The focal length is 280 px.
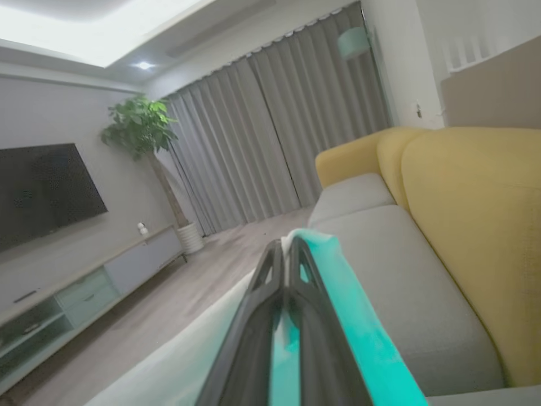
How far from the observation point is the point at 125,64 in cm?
360.0

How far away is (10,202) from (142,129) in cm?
159.8

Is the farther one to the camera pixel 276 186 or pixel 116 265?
pixel 276 186

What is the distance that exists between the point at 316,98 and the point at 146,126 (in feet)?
6.92

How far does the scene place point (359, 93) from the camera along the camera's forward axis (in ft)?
11.31

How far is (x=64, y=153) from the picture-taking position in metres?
2.73

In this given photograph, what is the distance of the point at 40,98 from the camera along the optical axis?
9.033ft

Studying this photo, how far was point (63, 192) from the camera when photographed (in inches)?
102.18

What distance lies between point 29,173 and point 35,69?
44.19 inches

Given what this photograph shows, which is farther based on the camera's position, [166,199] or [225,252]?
[166,199]

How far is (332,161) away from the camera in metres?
2.85

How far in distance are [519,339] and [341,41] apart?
3157 mm

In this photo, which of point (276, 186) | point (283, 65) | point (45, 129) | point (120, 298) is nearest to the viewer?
point (120, 298)

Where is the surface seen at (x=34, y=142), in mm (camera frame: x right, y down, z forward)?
(-2098, -533, 2556)

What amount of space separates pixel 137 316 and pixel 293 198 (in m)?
2.46

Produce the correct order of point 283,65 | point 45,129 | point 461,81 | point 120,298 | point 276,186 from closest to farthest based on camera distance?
point 461,81 < point 120,298 < point 45,129 < point 283,65 < point 276,186

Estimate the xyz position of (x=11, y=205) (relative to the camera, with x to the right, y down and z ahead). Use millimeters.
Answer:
(-1989, 20, 2166)

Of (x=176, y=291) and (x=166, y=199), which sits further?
(x=166, y=199)

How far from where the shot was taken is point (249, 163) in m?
4.06

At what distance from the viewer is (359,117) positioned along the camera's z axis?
138.44 inches

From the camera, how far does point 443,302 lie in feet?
2.15

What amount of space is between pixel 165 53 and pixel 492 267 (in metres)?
4.18

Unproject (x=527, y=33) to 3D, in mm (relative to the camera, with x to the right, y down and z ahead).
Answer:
(1014, -673, 1046)
